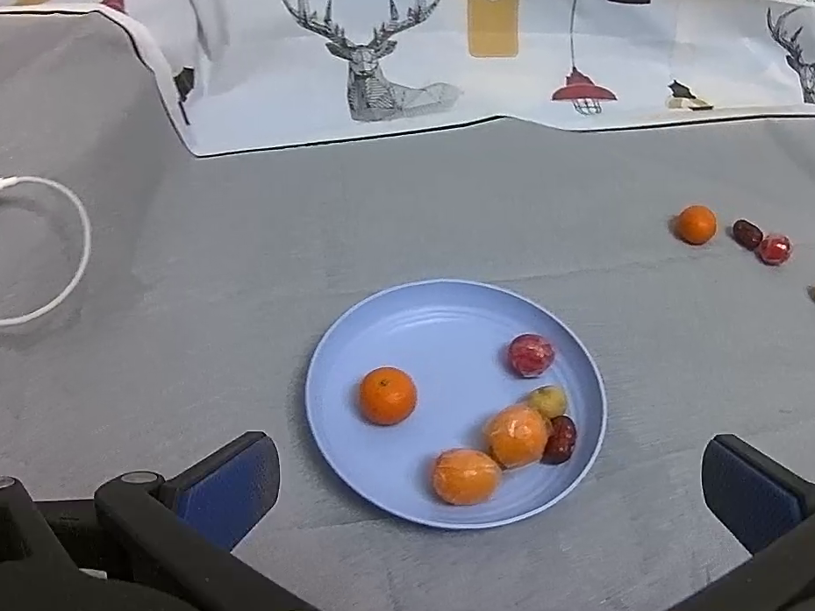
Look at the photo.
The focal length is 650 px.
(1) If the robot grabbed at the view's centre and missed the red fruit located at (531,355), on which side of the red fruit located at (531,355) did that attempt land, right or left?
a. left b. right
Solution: a.
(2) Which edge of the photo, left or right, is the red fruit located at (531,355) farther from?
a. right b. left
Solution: b.
